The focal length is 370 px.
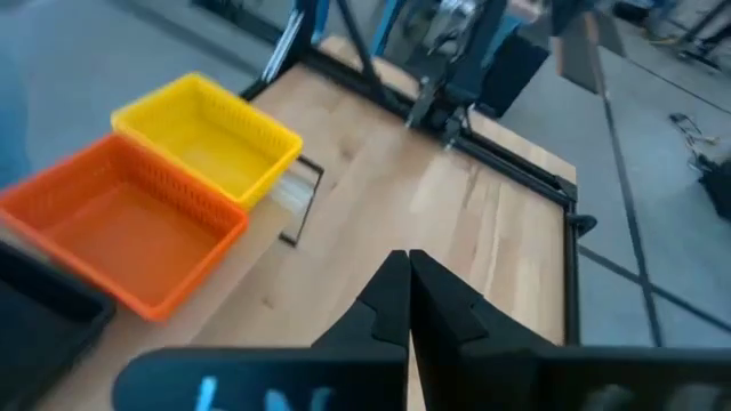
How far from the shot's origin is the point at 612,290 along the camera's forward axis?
2044 mm

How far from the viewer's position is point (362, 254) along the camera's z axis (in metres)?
0.603

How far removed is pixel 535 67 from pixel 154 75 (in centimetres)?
230.1

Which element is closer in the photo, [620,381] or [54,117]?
[620,381]

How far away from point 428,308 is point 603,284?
2.418 m

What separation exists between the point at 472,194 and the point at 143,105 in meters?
0.627

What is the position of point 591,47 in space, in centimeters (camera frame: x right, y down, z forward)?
(290.4, -197.4, 465.1)

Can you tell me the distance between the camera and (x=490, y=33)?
2.353 feet

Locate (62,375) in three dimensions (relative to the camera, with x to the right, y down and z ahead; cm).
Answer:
(-21.1, 12.2, 25.2)

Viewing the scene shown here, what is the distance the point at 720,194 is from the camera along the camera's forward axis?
3.170 metres

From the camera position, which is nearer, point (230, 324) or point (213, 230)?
point (213, 230)

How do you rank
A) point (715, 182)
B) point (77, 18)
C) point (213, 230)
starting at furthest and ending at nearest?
point (715, 182) > point (77, 18) > point (213, 230)

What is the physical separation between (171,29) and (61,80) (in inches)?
26.79

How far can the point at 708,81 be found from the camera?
16.270 feet

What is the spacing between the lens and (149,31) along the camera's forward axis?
6.392ft

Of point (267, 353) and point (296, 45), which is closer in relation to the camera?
point (267, 353)

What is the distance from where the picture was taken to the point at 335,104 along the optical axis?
81.5 centimetres

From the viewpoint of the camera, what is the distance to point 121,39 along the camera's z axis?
1838 millimetres

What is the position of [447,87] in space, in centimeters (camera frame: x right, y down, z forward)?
(17.2, -23.9, 76.8)

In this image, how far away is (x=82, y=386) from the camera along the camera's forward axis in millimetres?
268

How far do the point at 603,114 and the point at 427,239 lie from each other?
12.116ft

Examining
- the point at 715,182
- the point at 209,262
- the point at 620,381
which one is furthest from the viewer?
the point at 715,182

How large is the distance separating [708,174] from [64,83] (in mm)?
4827
